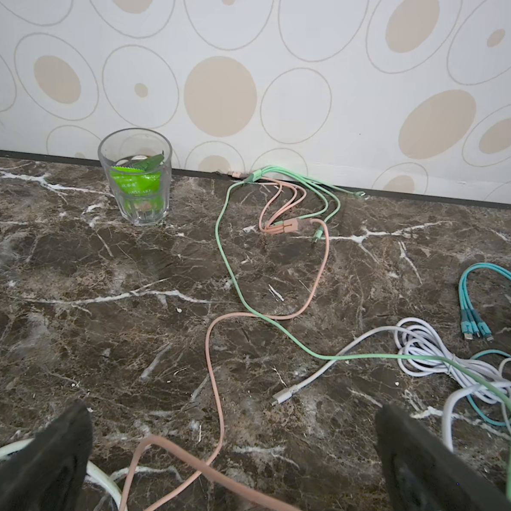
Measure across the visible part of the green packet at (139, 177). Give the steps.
True size ≈ 5.3 cm
Edges: (117, 184), (160, 172)
Size in the image = sqrt((160 - 117)^2 + (184 - 172)^2) = 45 px
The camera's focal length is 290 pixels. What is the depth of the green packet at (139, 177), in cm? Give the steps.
Distance = focal length * true size / size in the image = 290 * 5.3 / 45 = 34.2 cm
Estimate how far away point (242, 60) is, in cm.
38.0
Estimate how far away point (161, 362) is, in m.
0.29
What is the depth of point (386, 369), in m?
0.32
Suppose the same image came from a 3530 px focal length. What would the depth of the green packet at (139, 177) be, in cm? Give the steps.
Distance = focal length * true size / size in the image = 3530 * 5.3 / 45 = 415.8 cm
